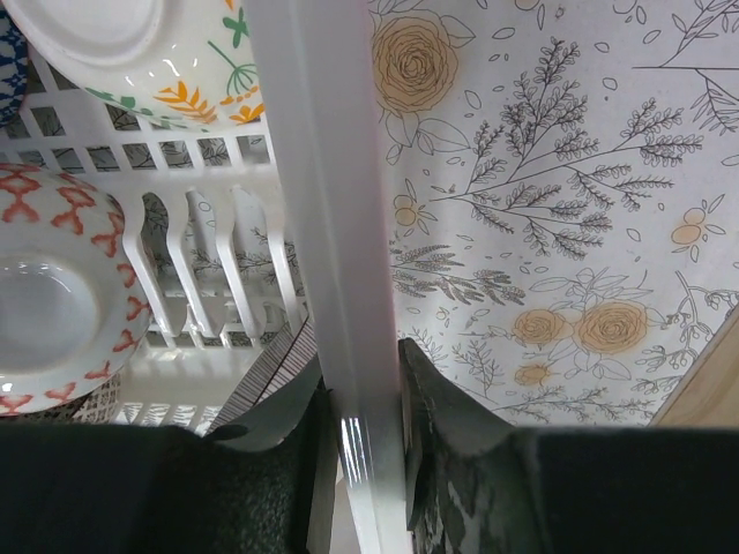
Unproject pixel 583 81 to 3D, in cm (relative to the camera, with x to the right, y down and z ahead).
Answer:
(9.0, -8.6, 19.2)

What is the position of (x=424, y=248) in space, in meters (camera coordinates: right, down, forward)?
(0.028, -0.019, 0.247)

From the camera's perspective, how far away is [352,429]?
4.25 inches

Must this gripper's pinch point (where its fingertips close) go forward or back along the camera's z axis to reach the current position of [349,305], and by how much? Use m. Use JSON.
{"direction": "back", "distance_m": 0.060}

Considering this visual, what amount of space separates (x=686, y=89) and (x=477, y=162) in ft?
0.30

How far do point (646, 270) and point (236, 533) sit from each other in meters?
0.25

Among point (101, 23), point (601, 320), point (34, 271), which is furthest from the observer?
point (601, 320)

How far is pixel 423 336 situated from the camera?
282 mm

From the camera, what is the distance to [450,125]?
20.9 cm

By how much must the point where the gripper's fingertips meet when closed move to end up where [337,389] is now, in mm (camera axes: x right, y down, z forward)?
(-7, 5, -48)

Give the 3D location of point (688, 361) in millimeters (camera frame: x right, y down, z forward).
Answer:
(189, 47, 268)

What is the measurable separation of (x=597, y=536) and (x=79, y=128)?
264mm

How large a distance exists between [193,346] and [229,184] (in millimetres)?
122

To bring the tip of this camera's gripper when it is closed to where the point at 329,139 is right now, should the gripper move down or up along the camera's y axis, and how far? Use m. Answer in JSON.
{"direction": "up", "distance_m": 0.042}

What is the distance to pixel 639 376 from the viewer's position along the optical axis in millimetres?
280

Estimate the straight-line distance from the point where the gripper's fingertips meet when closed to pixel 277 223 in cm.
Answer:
9.3

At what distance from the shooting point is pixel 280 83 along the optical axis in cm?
6.9

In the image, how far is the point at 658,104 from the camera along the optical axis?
0.634 feet

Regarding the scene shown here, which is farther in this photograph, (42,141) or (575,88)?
(42,141)

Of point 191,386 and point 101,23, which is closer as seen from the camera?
point 101,23

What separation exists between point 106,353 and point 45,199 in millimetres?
71

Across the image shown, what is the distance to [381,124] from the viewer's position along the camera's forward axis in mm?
212

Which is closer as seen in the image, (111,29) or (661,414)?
(111,29)

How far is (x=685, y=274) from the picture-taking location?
0.777 ft

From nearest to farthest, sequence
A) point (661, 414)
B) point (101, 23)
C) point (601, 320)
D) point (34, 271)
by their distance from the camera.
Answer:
point (101, 23) < point (34, 271) < point (601, 320) < point (661, 414)

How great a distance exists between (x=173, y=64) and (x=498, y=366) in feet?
0.78

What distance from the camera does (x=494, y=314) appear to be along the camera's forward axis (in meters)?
0.27
